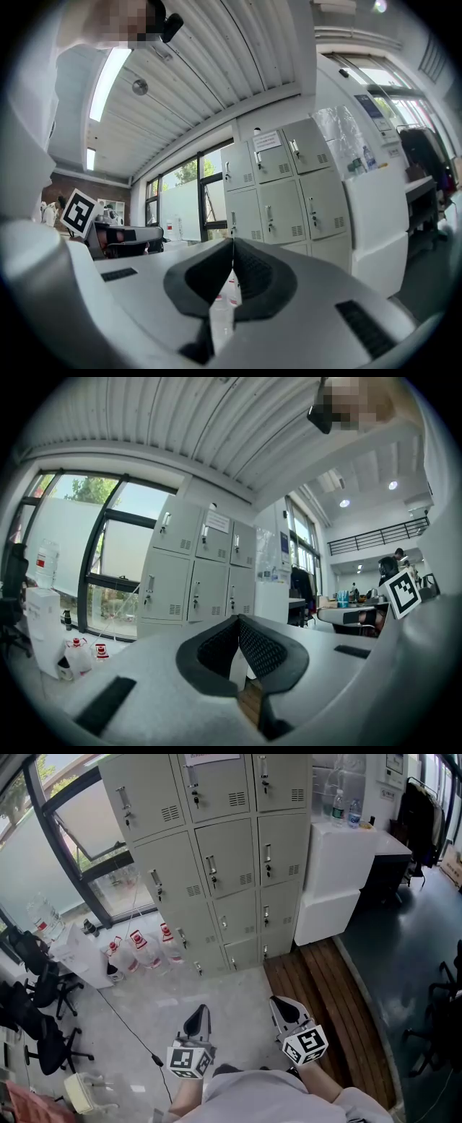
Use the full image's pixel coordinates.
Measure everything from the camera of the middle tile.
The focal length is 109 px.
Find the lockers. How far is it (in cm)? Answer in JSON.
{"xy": [198, 572], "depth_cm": 75.1}
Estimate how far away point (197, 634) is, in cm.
7.0
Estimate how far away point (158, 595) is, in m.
0.593
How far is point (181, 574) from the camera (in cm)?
69.1
